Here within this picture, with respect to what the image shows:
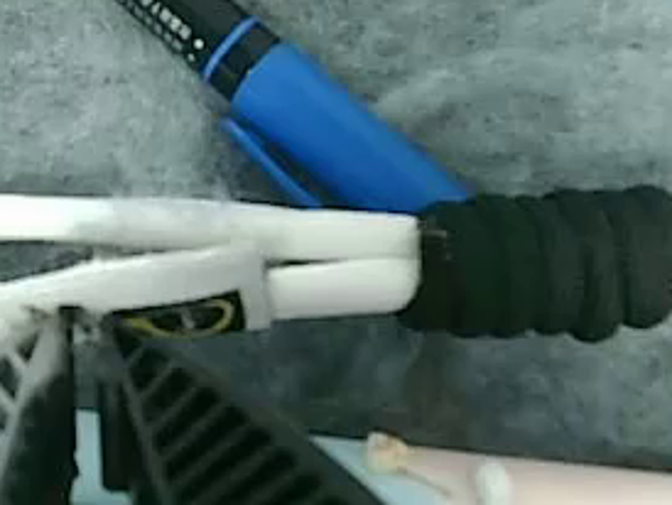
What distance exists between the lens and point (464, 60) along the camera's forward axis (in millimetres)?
168

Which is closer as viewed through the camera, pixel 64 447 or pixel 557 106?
pixel 64 447

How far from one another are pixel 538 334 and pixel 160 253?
0.051 meters

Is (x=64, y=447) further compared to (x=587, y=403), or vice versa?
(x=587, y=403)

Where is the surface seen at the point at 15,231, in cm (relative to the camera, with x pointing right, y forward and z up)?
(-4.5, 15.1, 0.3)

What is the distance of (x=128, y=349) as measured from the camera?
0.429 ft

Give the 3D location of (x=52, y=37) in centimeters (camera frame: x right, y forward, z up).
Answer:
(-4.5, 17.4, 3.5)

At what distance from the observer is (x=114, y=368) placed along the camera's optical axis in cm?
12.4

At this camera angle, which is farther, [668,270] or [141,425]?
[668,270]

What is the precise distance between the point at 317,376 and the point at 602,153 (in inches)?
2.04

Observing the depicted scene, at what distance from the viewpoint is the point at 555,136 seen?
16.6 cm

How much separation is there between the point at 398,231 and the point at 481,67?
34 millimetres

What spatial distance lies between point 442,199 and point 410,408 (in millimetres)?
31

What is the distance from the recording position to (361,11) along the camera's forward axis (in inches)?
6.70

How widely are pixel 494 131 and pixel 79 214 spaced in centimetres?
6.2

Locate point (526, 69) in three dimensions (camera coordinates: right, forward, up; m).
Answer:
(0.028, 0.167, 0.027)

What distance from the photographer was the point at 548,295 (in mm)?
145

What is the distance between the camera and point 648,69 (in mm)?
167

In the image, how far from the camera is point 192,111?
0.561 feet

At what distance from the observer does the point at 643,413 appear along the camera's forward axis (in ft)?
0.527

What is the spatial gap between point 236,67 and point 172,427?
0.064 m
